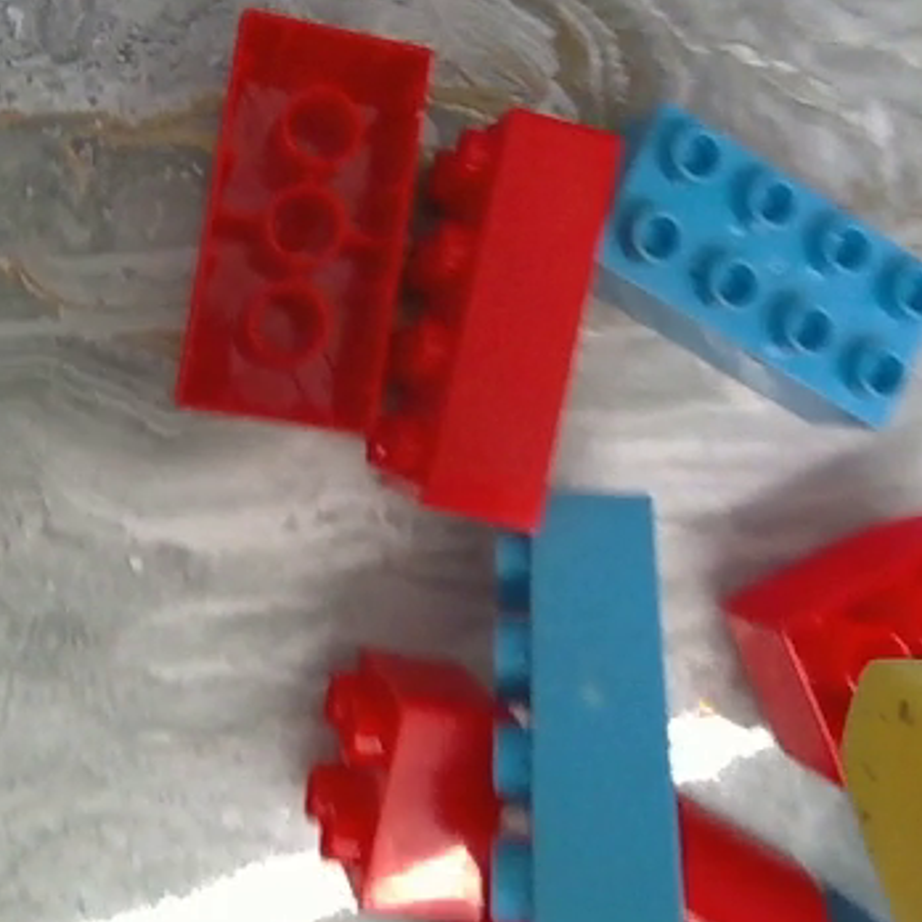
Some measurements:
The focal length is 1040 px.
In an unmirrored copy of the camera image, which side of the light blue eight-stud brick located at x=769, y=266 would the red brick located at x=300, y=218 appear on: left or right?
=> left
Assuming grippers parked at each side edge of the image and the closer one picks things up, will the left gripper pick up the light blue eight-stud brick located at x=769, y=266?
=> no
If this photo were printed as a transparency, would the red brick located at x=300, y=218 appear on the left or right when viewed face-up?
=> left
